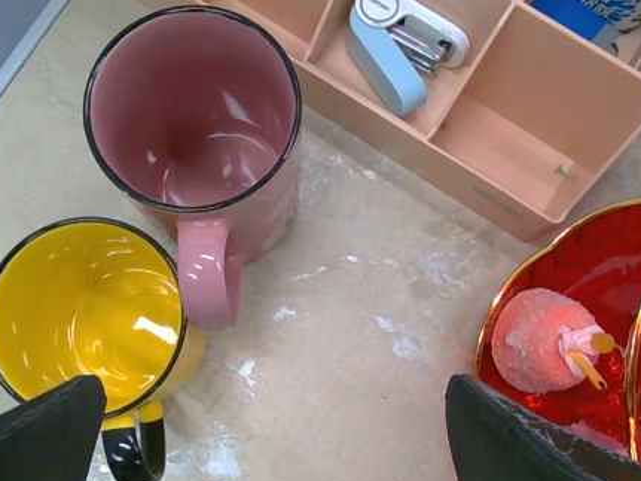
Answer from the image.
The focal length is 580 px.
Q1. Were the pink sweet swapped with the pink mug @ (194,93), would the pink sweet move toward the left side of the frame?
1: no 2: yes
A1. 2: yes

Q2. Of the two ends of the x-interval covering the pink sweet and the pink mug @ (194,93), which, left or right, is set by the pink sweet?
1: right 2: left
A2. 1: right

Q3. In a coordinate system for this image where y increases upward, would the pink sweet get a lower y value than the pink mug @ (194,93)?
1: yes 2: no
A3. 1: yes

